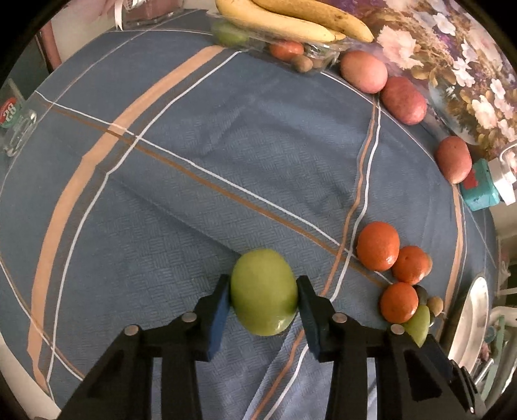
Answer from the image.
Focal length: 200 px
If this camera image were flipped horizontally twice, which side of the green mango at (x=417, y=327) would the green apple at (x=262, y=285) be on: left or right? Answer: Left.
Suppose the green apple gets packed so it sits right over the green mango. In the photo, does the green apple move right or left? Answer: Right.
